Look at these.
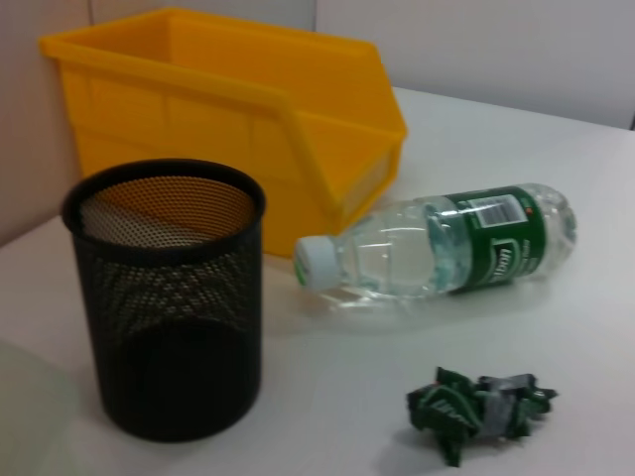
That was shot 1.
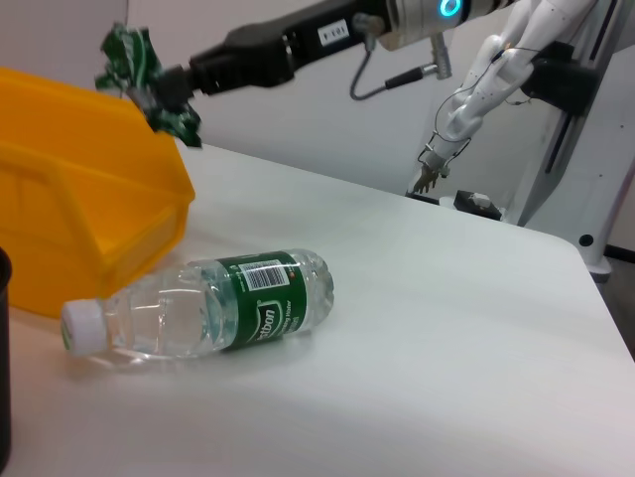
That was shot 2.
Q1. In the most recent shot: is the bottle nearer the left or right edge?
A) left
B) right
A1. A)

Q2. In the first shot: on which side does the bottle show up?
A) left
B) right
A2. B)

